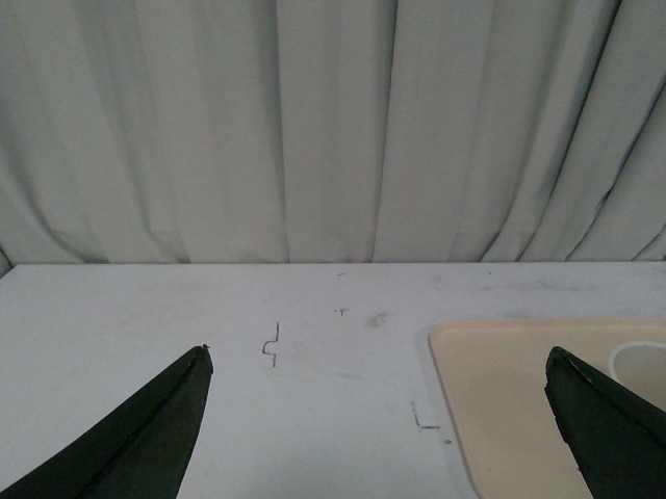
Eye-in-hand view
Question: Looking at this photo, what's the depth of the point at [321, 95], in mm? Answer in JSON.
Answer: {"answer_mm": 442}

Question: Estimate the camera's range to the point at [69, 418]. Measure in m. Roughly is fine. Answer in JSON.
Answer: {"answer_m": 0.38}

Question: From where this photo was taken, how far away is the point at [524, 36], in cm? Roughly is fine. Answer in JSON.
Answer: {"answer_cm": 43}

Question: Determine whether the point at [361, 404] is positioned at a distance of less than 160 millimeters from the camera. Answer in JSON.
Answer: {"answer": false}

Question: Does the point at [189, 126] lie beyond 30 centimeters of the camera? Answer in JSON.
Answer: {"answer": true}

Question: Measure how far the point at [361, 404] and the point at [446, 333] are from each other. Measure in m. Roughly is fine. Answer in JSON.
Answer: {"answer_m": 0.14}

